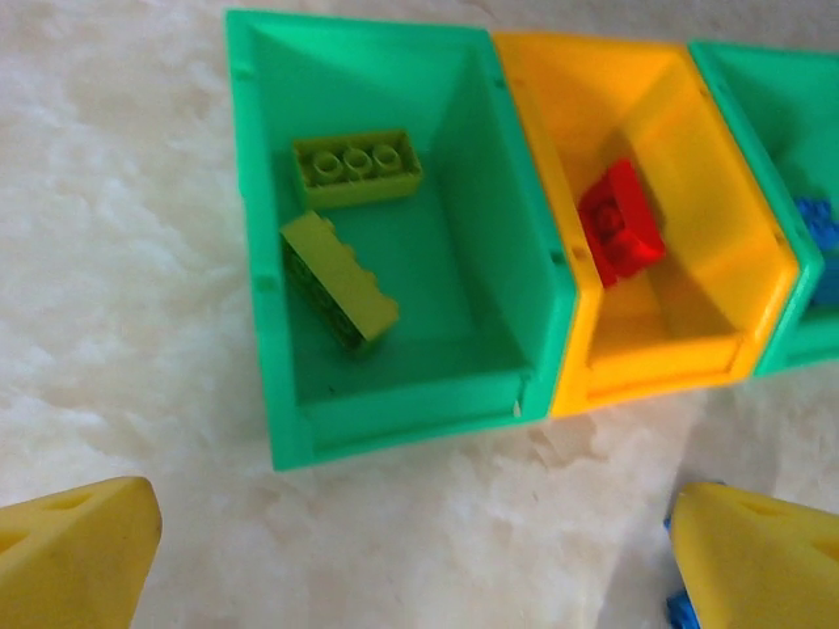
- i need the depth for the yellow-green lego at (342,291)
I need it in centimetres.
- 22.4 cm
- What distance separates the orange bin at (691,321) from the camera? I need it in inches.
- 11.2 in
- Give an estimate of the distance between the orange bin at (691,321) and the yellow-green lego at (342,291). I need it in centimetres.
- 19.5 cm
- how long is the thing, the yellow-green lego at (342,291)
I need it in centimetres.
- 6.5 cm
